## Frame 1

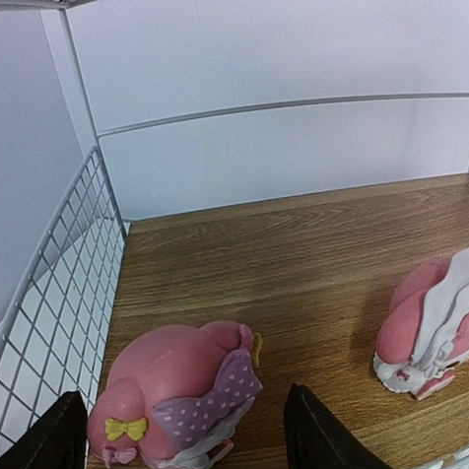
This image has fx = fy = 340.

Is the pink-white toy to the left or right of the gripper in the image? right
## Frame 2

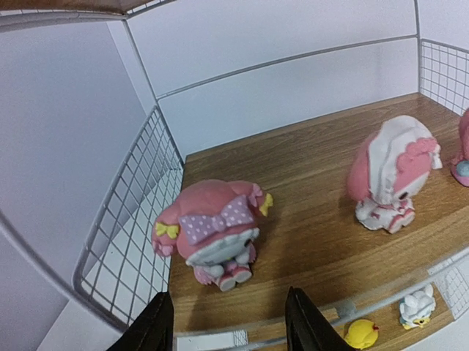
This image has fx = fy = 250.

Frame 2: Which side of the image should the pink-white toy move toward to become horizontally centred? left
